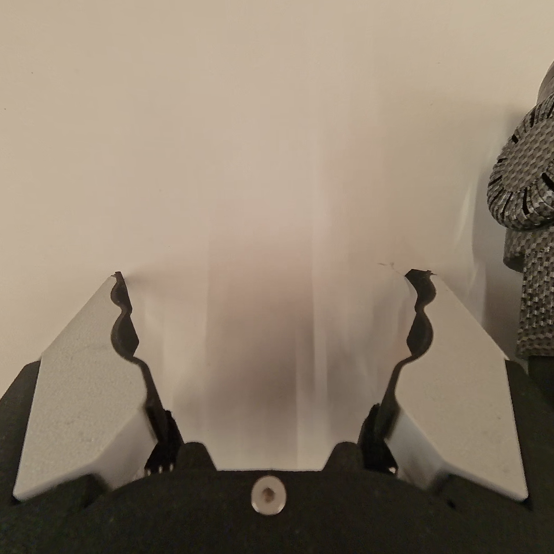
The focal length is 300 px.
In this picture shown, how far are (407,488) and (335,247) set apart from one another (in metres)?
0.112

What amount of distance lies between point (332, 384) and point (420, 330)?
53 millimetres

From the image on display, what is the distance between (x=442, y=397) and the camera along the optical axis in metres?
0.070

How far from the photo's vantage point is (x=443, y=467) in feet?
0.185

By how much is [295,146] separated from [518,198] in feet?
0.336

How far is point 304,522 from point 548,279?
0.394ft

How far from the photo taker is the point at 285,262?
0.147 meters

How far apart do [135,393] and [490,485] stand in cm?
7.6

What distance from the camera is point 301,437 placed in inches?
5.08

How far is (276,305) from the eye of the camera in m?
0.142

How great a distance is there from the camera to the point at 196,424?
13.0 cm

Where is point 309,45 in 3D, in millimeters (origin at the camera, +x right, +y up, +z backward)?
(18, 130, -174)

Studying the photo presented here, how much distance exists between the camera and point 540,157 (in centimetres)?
11.5

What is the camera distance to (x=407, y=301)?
0.142 metres

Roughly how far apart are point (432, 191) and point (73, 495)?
176 mm

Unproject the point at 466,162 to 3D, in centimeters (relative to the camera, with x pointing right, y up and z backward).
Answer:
(9.8, 5.8, -15.8)

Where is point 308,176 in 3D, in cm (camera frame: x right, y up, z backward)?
(1.6, 5.1, -15.7)

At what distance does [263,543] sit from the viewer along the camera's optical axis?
0.138ft
